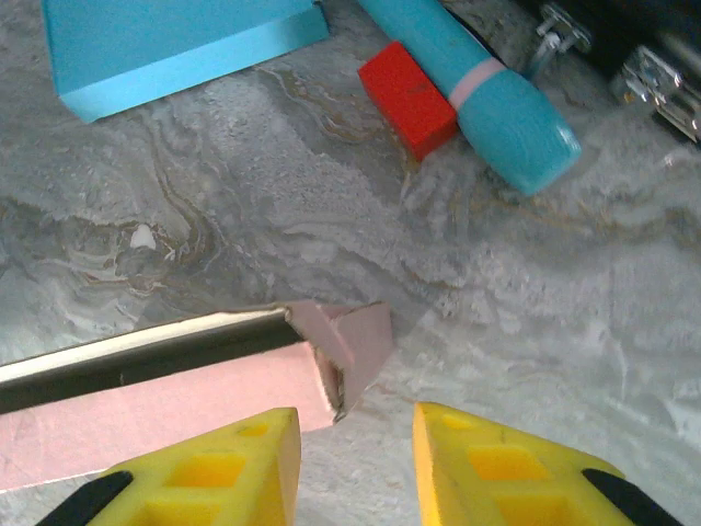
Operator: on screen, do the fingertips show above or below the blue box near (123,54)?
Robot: The fingertips appear below the blue box near (123,54) in the frame.
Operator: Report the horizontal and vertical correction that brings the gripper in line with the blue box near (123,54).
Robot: 15.6 centimeters to the left and 7.8 centimeters up, roughly.
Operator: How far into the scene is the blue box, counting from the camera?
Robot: About 28.9 centimeters from the camera.
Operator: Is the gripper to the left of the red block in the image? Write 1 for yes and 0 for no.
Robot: 1
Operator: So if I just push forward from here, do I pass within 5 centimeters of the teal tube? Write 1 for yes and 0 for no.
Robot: 0
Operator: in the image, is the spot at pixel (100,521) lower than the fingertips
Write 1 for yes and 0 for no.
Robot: 1.
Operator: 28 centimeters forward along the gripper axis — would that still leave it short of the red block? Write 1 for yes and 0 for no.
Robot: 0
